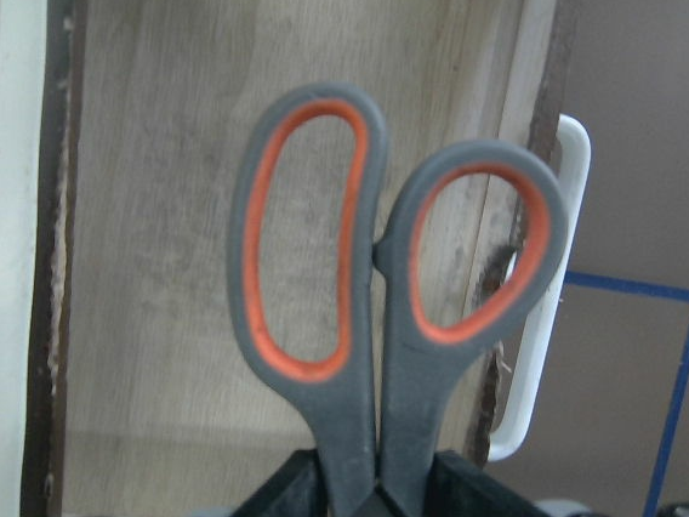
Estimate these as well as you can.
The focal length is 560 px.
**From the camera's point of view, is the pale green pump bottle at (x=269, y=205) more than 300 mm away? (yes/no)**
I'd need a view that shows the pale green pump bottle, and this one doesn't.

